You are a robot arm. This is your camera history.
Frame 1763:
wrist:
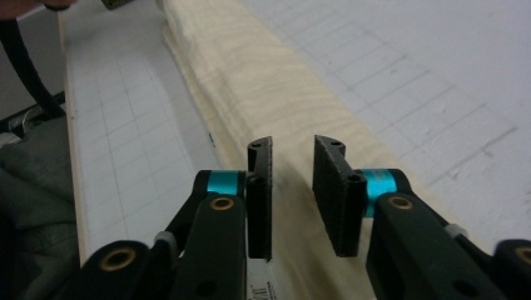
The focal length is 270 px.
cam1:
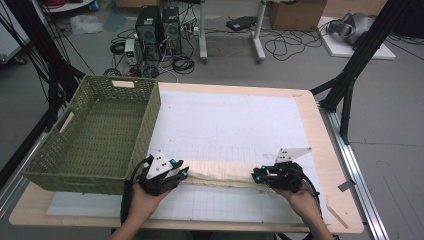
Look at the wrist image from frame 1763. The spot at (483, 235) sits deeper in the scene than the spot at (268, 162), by 0.039 meters.
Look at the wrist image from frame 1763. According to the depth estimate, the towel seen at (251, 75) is 0.192 meters from the camera.
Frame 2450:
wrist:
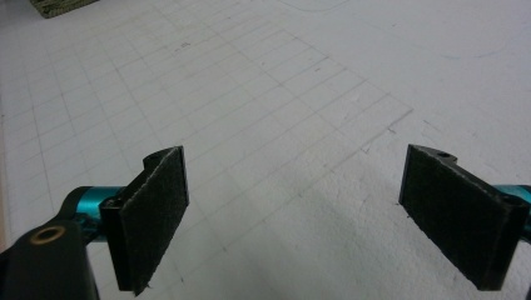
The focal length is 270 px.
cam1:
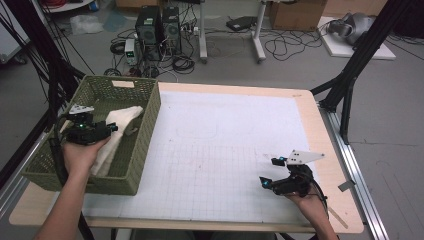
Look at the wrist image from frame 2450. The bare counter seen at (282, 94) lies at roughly 0.195 meters from the camera.
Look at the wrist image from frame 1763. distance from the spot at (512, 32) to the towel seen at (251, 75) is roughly 0.176 meters
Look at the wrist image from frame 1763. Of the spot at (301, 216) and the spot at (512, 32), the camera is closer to the spot at (301, 216).
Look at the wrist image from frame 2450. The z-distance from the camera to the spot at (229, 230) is 0.139 meters.
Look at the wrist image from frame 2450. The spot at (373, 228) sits 0.131 meters from the camera.
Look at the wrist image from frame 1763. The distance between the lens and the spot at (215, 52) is 0.202 meters.
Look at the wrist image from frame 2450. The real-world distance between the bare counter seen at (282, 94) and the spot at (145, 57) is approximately 0.137 meters.
